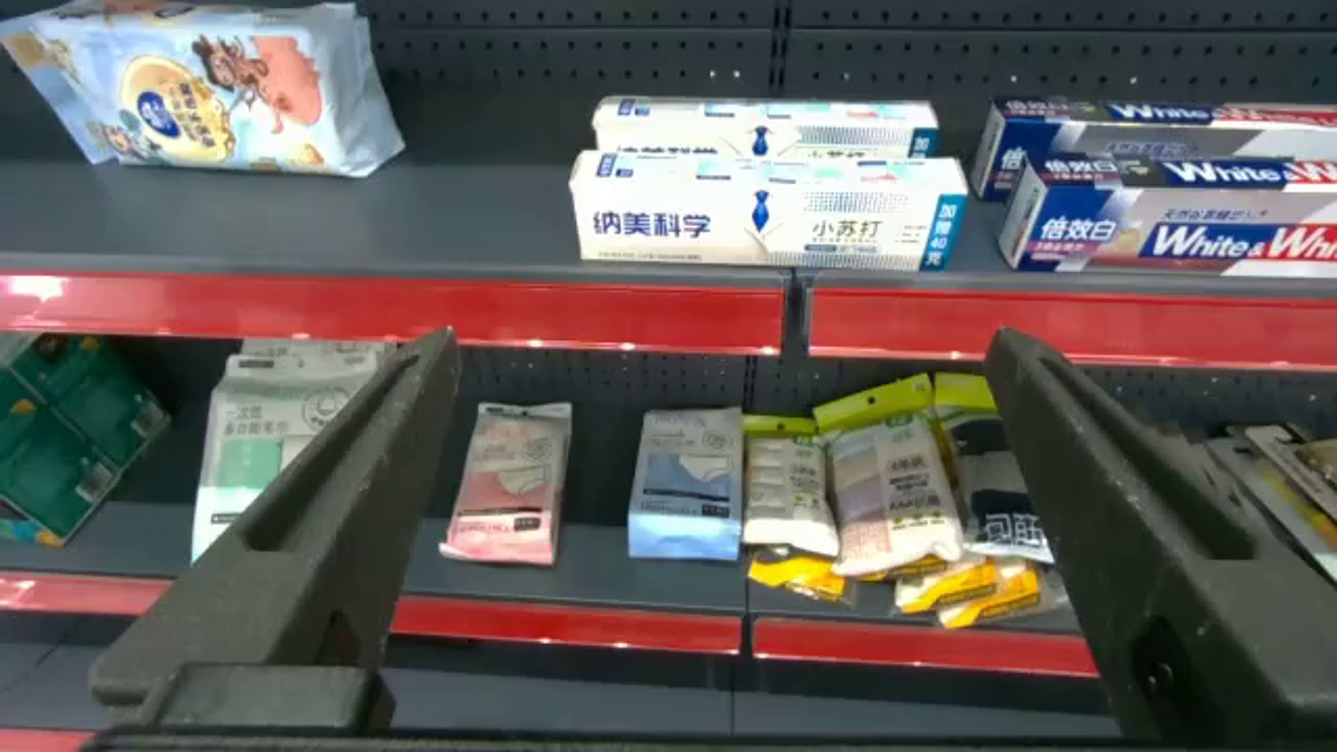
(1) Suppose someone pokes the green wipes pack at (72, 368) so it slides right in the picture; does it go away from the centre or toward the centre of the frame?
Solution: Toward the centre.
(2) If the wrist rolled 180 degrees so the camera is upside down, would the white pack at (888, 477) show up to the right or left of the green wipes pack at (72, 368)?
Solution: Left.
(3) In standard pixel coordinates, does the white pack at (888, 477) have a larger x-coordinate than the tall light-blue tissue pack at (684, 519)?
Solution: Yes.
